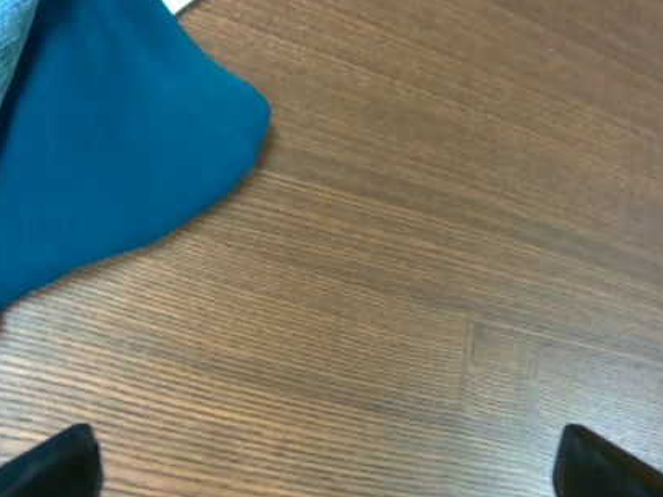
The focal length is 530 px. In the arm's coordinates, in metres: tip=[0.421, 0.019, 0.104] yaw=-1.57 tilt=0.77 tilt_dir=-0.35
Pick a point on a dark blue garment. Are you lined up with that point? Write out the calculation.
Dark blue garment: at (124, 143)
Spot straight below the gripper: (233, 425)
Offset right in the picture: about -0.049 m
Offset up in the picture: about 0.104 m
Picture right, in the arm's axes = (cos(yaw), sin(yaw)) = (cos(-1.57), sin(-1.57)) = (0.001, -1.000)
Picture up, in the arm's axes = (-sin(yaw), cos(yaw)) = (1.000, 0.001)
Move = offset right * picture right + offset up * picture up = -0.049 * (0.001, -1.000) + 0.104 * (1.000, 0.001) = (0.104, 0.049) m
New position = tip + move = (0.421, 0.019) + (0.104, 0.049) = (0.525, 0.068) m
Distance to move = sqrt(0.104^2 + 0.049^2) = 0.115 m
Lined up (within 0.02 m)? 0.115 >= 0.02, so no
